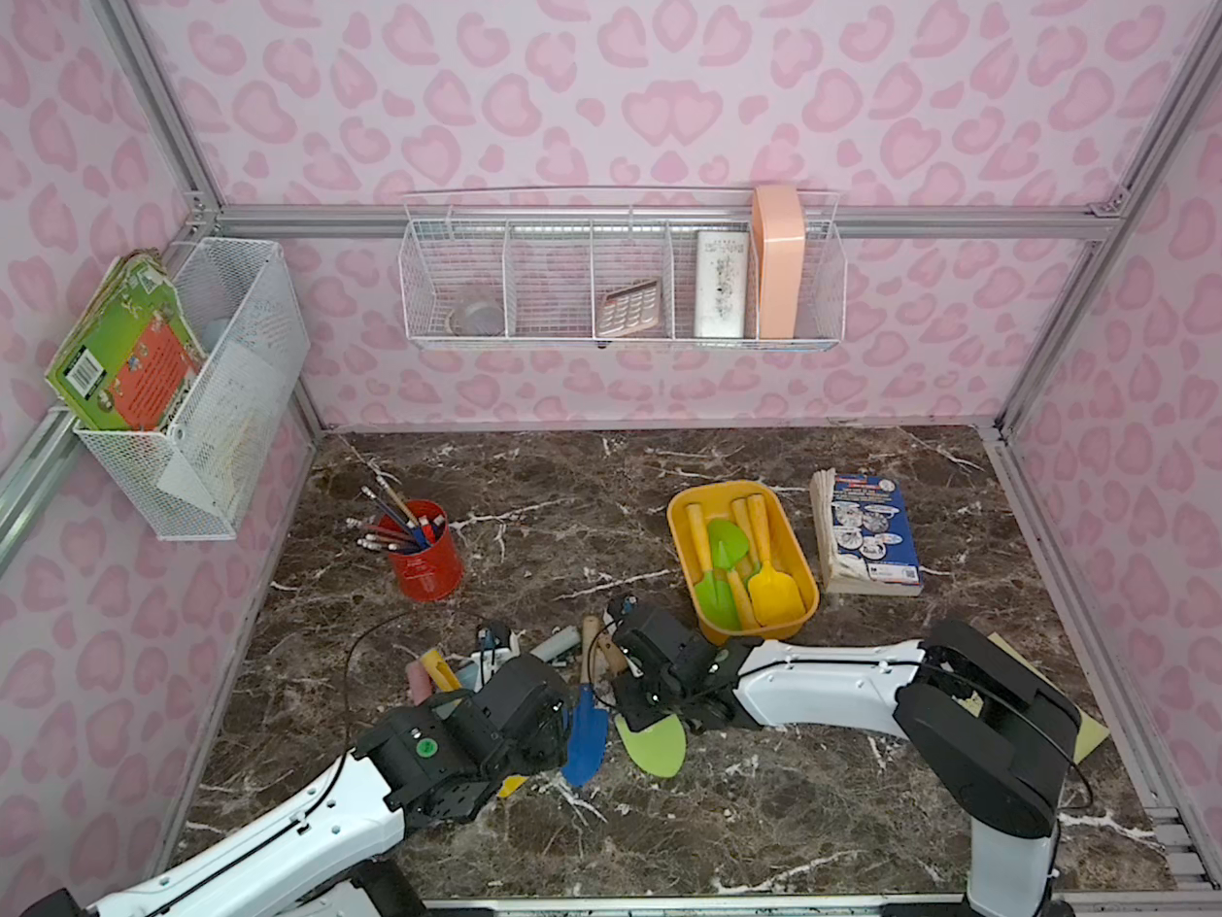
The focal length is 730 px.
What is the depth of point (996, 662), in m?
0.518
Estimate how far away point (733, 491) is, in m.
1.066
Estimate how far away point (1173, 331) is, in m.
0.918
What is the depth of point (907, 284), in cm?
107.4
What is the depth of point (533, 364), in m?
1.178
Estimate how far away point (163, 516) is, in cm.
78.9
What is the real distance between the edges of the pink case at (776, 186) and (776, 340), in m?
0.182
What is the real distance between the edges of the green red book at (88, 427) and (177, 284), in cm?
18.4
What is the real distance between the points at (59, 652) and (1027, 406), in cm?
137.2
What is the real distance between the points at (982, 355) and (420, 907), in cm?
109.8
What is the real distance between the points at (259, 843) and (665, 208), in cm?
84.0
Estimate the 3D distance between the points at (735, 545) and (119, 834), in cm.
82.0
